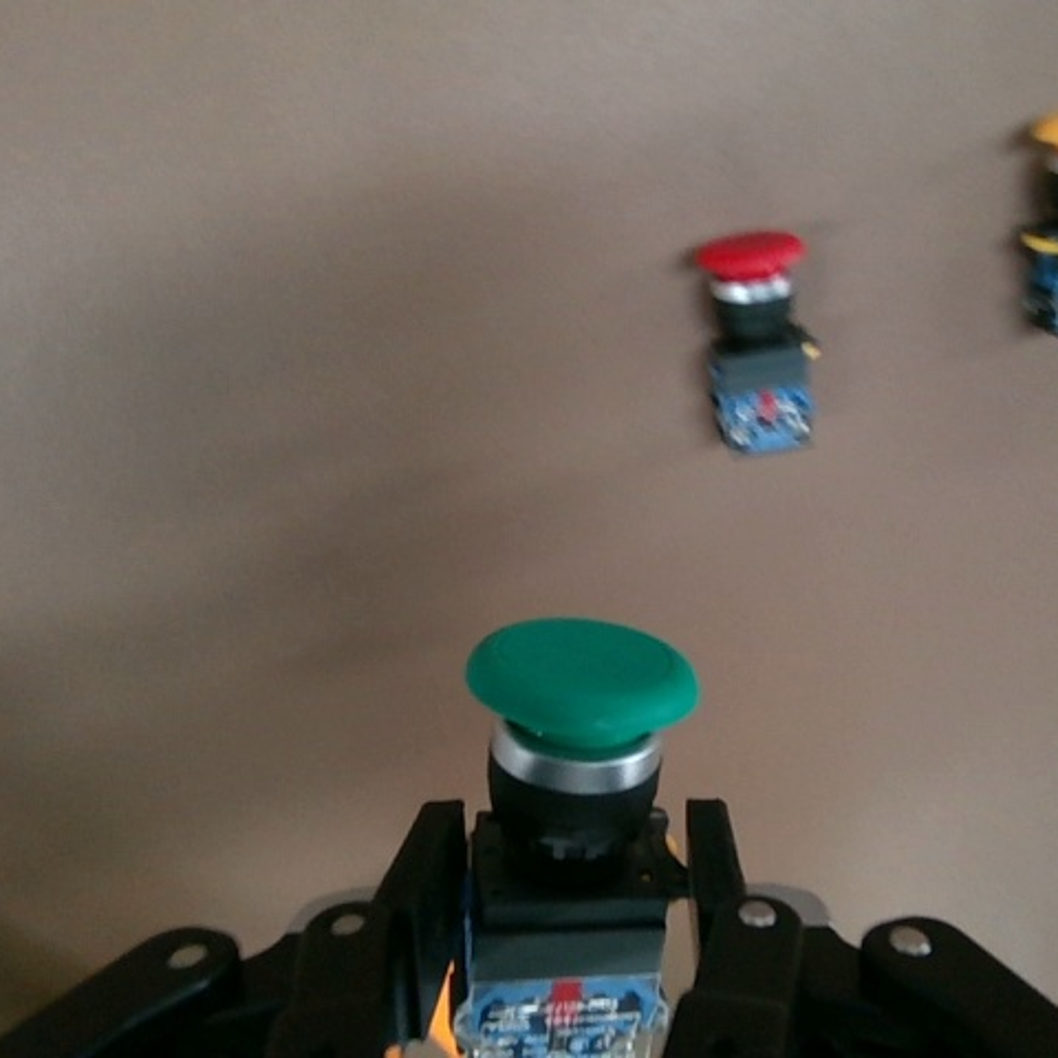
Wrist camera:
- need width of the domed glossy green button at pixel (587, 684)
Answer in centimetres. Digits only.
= 3.4
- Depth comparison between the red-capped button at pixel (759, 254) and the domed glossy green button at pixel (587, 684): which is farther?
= red-capped button
